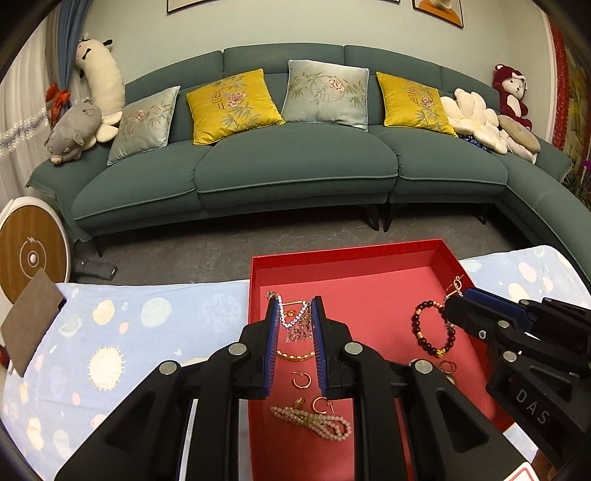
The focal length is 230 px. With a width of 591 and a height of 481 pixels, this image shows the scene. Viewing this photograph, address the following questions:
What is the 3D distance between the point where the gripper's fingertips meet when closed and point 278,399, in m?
0.11

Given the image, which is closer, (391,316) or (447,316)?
(447,316)

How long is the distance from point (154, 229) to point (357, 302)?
1203mm

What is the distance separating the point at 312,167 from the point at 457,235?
2.640 ft

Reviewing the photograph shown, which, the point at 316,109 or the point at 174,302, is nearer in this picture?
the point at 174,302

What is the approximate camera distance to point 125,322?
22.9 centimetres

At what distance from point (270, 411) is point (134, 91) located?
1.73 metres

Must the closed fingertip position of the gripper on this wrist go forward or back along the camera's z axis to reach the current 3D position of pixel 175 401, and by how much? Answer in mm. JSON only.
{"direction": "back", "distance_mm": 76}

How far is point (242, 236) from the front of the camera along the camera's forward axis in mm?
987

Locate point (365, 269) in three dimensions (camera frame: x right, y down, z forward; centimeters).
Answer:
(8.4, 2.5, 27.3)

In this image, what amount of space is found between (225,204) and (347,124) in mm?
668

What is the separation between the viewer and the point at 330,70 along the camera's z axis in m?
0.87

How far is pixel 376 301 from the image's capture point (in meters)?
0.25

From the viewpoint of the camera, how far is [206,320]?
23.9 cm

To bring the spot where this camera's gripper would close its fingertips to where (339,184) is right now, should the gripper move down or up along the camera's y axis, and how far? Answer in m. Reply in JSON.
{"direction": "up", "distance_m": 0.245}

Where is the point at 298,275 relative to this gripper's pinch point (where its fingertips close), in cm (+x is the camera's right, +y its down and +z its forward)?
(0.2, -0.4, 13.6)

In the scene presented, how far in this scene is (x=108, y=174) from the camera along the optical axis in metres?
0.74

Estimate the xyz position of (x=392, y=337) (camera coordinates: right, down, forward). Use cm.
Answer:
(10.1, 9.3, 21.5)

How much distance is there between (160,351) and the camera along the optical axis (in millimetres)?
206

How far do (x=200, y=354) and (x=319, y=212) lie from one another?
3.142 ft

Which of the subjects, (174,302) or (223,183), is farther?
(223,183)

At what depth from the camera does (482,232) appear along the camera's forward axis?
937 millimetres

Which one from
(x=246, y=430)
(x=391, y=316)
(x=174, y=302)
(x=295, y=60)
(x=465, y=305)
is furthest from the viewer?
(x=295, y=60)

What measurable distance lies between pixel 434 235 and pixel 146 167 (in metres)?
1.28

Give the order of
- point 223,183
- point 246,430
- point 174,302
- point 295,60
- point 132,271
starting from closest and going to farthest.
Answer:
point 246,430, point 174,302, point 223,183, point 132,271, point 295,60

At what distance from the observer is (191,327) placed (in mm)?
232

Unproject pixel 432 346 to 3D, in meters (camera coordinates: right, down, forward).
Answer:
(0.145, 0.104, 0.198)
